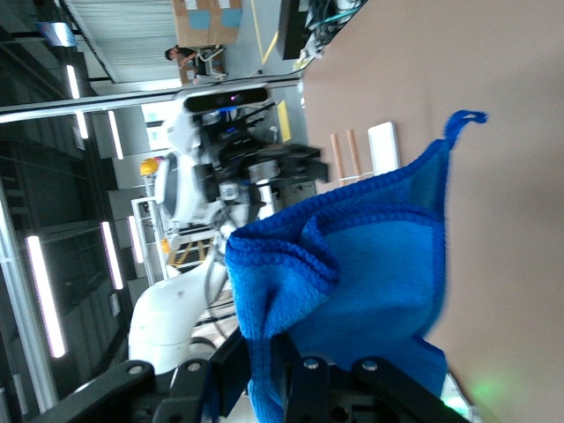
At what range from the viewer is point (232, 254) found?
129 millimetres

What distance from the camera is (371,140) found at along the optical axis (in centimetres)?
97.0

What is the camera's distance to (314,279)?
0.418 feet

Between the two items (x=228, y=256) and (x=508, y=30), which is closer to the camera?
(x=228, y=256)

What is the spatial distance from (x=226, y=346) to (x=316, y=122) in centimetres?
127.9

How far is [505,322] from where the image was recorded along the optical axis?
0.647 meters

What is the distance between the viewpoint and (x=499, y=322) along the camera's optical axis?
0.661m

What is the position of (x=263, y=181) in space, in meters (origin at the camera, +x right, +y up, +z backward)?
(-0.021, 0.032, -0.349)

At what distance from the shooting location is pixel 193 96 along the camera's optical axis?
332mm

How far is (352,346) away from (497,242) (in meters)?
0.603

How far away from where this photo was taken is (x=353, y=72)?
3.256 feet

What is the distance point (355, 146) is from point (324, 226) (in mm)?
980

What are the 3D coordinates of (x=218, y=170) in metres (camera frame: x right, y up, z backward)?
(-0.065, 0.042, -0.339)

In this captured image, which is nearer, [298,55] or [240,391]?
[240,391]

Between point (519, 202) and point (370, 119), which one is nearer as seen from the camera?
point (519, 202)

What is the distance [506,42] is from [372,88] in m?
0.405

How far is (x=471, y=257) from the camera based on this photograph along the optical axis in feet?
2.289

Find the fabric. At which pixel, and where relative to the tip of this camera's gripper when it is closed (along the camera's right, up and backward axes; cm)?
[352,291], offset (4.0, 2.6, 1.8)
